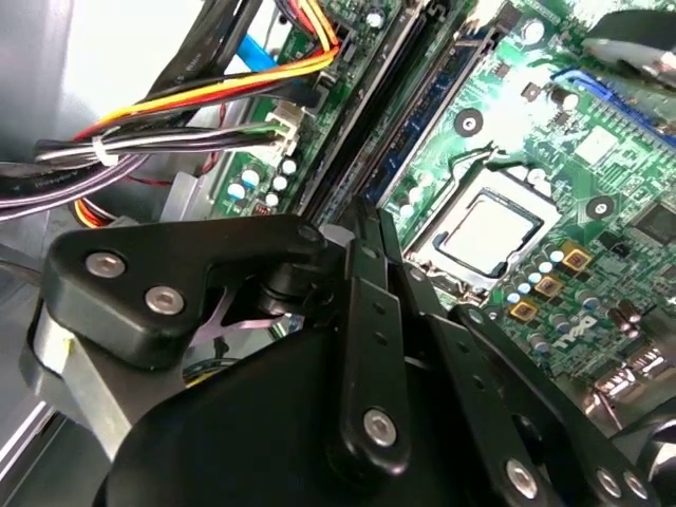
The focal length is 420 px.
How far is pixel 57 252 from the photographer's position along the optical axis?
0.072 m

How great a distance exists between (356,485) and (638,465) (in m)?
0.193

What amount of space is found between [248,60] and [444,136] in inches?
3.44

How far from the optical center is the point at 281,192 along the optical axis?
0.613 feet

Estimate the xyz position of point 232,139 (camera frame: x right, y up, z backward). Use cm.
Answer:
(-3.5, 3.7, -14.2)

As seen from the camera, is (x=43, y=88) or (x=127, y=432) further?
(x=43, y=88)

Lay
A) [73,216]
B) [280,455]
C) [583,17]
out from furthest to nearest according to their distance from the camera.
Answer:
[73,216], [583,17], [280,455]

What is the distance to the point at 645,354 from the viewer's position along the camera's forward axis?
0.747 feet

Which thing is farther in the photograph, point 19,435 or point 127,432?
point 19,435

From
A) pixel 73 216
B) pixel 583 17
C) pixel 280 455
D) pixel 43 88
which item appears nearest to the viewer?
pixel 280 455

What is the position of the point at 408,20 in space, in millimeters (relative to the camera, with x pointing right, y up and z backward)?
(24, 77, -140)

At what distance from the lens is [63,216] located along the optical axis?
170 mm

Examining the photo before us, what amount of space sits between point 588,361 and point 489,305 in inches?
3.01

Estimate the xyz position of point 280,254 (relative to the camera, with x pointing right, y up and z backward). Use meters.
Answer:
(-0.014, -0.001, -0.107)

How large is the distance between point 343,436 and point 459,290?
0.165m

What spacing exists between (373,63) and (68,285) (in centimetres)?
12.9

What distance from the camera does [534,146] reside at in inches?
6.96

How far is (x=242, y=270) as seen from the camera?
102 millimetres

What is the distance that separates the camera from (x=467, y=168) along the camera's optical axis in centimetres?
18.3

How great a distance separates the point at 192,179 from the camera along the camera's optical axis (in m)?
0.201

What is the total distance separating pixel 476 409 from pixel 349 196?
0.124 m

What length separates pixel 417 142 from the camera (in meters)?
0.176
